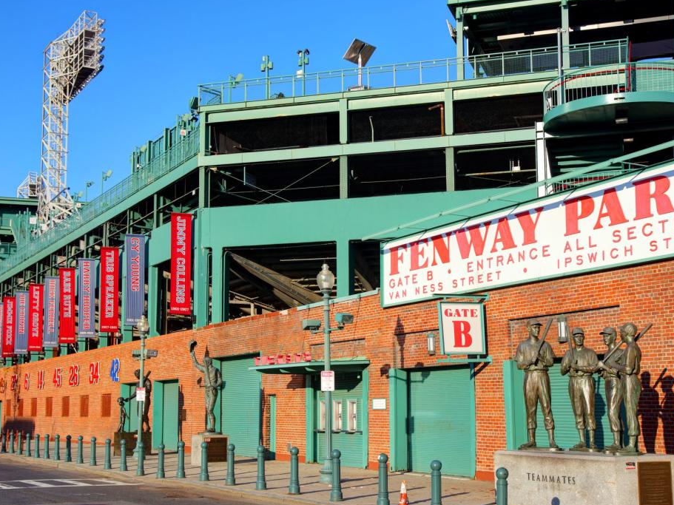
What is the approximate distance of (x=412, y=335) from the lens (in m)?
24.6

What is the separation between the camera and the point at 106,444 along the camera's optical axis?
2775cm

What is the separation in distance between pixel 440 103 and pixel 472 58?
3.36 meters

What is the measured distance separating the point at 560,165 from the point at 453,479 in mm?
12092

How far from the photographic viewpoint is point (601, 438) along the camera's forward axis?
62.4 feet

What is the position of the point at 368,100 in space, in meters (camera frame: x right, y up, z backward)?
(1.36, 6.46, -38.48)

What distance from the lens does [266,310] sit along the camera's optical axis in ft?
184

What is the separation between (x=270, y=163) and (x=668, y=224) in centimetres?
2488

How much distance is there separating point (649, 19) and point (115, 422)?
107ft

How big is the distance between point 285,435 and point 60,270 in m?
31.7

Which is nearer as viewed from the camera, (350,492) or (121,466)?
(350,492)

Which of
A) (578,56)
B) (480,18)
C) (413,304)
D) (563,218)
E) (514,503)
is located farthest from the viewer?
(480,18)

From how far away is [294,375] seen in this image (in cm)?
2957

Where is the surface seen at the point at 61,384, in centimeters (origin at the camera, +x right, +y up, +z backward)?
(-1712, -824, -5587)

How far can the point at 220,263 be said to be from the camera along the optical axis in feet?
126

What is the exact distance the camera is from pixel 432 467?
14.5 meters

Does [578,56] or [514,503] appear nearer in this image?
[514,503]

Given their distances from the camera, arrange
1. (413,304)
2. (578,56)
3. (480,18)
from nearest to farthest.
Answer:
(413,304) < (578,56) < (480,18)

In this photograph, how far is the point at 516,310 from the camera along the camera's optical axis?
69.2 feet

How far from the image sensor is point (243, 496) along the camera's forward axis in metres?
19.8

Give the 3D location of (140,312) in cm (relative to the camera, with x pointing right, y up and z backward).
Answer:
(-968, -295, -4421)

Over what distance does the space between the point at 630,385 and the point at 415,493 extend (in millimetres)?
5899
